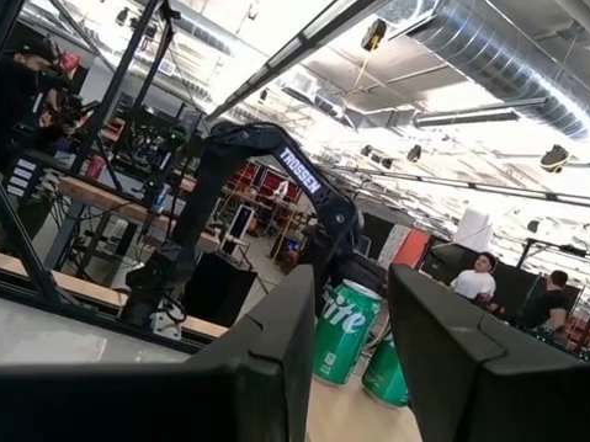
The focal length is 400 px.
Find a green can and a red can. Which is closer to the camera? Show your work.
Green can: at (351, 308), depth ≈ 47.9 cm
Red can: at (96, 163), depth ≈ 215.9 cm
Depths: 47.9 < 215.9
Closer to the camera: green can
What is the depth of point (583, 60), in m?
3.05
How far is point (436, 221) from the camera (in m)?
5.50
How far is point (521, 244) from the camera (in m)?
4.98
